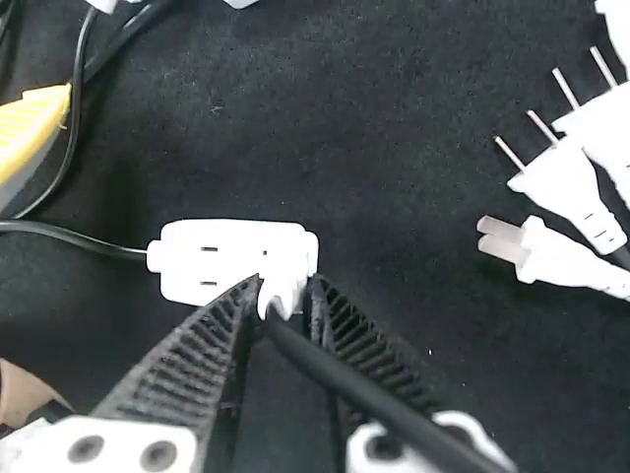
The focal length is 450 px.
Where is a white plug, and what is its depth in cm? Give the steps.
Position in the image: (543, 255)
Edge pixels: (481, 220), (597, 290)
Span in pixels = sqrt((597 - 481)**2 + (290 - 220)**2) = 135 px
Actual span ~ 4.3 cm
Depth = focal length * actual span / span in pixels = 450 * 4.3 / 135 = 14.3 cm
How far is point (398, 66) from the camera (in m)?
0.155
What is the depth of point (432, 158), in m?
0.156
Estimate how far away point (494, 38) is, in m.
0.150
